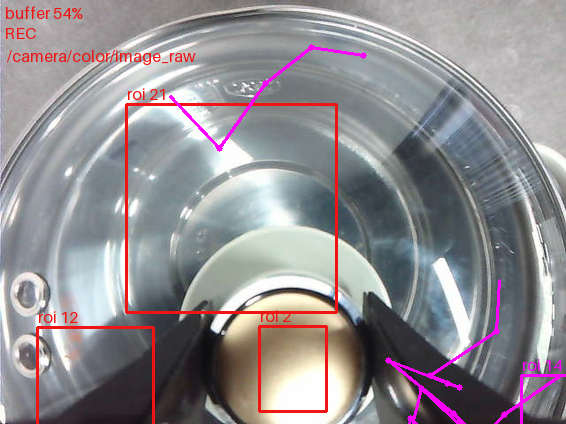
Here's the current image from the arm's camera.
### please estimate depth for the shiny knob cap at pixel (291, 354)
Roughly 91 millimeters.

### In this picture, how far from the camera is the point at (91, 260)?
Roughly 208 millimeters.

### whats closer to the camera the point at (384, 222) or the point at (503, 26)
The point at (384, 222).

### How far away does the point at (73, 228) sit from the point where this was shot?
Roughly 192 millimeters.

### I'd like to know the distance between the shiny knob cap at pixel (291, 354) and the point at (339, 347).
Roughly 11 millimeters.

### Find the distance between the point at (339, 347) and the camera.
Roughly 92 millimeters.

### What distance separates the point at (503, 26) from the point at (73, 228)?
Roughly 324 millimeters.

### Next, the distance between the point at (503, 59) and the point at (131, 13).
Roughly 282 millimeters.

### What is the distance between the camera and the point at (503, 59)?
Roughly 307 millimeters.

